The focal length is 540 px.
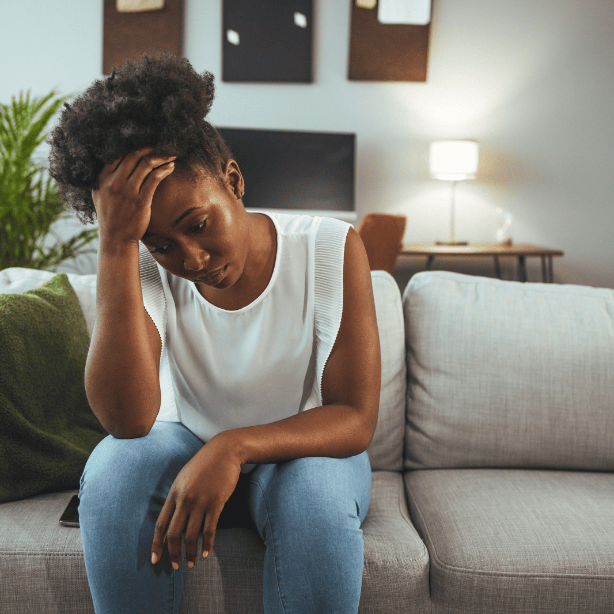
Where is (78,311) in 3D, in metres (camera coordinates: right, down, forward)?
(-0.49, 0.01, 1.15)

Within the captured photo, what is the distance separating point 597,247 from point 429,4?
2028mm

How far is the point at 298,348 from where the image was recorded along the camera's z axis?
0.88 metres

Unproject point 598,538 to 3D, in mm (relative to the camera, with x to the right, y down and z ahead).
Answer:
(479, 380, 881)

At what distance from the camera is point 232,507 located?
0.85 metres

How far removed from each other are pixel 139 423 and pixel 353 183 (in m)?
2.94

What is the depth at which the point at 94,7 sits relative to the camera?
3.56 metres

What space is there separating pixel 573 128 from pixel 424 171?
106 cm

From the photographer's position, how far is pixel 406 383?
1.25 m

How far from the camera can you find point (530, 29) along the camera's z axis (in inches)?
142

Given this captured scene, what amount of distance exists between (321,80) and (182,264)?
3.25 metres

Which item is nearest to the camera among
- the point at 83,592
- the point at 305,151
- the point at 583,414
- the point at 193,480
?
the point at 193,480

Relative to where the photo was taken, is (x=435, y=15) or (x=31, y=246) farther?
(x=435, y=15)

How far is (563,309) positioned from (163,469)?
3.11 feet

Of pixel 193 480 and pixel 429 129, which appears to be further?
pixel 429 129

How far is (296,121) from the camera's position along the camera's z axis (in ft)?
12.0

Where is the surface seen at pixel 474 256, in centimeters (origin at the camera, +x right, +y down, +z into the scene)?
(110, -33, 353)

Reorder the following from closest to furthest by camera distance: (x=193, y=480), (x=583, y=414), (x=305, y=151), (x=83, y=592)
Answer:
1. (x=193, y=480)
2. (x=83, y=592)
3. (x=583, y=414)
4. (x=305, y=151)

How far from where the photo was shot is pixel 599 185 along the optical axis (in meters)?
3.72

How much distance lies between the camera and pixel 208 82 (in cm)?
78

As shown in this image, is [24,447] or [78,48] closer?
[24,447]

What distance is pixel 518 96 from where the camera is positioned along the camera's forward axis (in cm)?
366

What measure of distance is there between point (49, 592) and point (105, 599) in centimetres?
21
